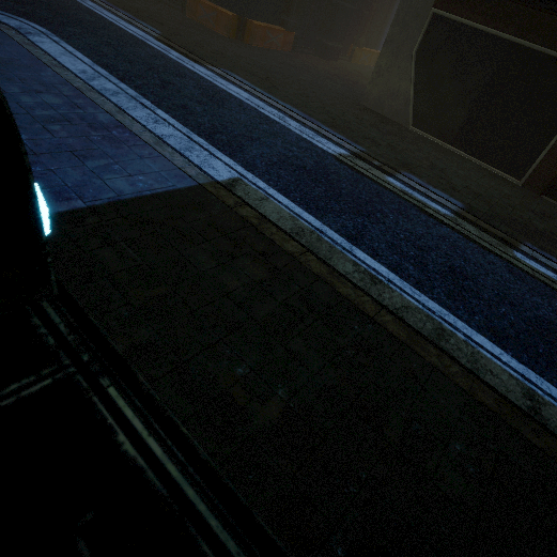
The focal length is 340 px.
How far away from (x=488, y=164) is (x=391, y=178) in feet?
17.2

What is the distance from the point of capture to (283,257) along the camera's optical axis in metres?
4.44

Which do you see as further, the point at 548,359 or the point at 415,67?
the point at 415,67

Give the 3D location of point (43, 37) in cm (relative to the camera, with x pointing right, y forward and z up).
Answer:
(-550, 832, 564)

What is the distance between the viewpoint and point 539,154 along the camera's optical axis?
387 inches

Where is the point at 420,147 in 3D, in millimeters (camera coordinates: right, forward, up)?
(4448, 10467, 4107)

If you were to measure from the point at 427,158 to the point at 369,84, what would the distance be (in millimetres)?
4601

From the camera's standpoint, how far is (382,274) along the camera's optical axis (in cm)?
475

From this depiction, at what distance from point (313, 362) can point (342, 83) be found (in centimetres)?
1501

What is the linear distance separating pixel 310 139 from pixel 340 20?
550 inches

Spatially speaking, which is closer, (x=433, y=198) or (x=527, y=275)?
(x=527, y=275)

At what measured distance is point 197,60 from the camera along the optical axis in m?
10.8

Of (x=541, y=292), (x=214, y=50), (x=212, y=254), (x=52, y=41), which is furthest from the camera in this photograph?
(x=214, y=50)

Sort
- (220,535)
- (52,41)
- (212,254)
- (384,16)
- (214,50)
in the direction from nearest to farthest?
(220,535)
(212,254)
(52,41)
(214,50)
(384,16)

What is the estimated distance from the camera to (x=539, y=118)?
9553 millimetres

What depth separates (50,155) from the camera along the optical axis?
4750 mm

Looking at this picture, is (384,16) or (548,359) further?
(384,16)

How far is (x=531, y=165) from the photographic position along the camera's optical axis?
33.0ft

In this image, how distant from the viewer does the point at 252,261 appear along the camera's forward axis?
4.21 m

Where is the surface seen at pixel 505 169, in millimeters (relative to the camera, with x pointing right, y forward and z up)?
(7214, 10531, 3471)

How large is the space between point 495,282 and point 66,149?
269 inches

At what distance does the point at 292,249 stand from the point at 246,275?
88 centimetres

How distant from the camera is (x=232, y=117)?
25.8 ft
